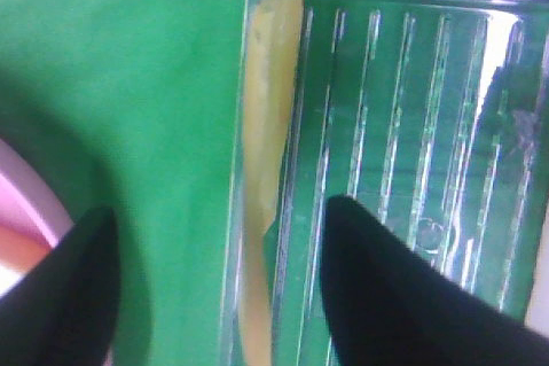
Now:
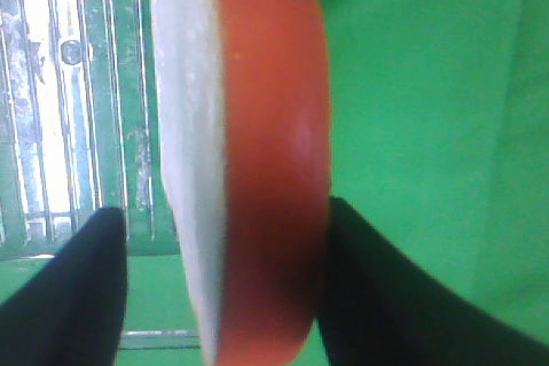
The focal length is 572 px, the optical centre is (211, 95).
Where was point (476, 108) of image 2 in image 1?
out of view
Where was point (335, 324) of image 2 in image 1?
on the gripper
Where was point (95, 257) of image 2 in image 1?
on the gripper
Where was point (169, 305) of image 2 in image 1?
out of view
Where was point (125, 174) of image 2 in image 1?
out of view
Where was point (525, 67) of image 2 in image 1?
out of view
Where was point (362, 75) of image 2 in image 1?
out of view
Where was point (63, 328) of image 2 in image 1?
on the gripper
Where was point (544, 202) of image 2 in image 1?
out of view
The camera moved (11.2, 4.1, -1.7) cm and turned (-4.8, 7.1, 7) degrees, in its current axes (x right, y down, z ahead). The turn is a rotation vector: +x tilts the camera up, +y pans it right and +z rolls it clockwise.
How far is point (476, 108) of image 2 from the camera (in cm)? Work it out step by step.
In image 1: out of view, so can't triangulate
Estimated depth ~ 24.3 cm
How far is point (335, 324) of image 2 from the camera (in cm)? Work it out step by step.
In image 1: it moves with the camera, so can't triangulate
Estimated depth ~ 10.4 cm
